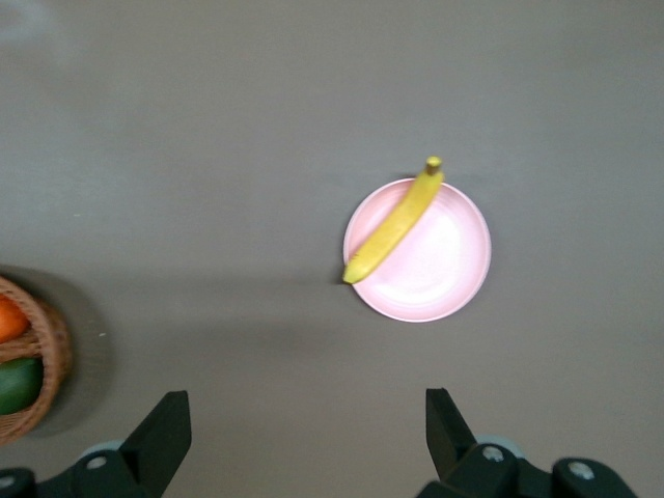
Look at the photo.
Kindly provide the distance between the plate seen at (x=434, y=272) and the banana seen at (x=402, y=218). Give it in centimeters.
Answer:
10.0 cm
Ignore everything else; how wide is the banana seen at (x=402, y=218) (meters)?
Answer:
0.034 m
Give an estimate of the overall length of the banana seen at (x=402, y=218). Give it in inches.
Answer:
7.2 in
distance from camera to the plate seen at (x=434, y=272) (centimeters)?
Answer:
56.7 cm
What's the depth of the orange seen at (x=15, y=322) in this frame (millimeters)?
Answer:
534 mm
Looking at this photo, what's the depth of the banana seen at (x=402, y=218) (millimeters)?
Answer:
522 mm
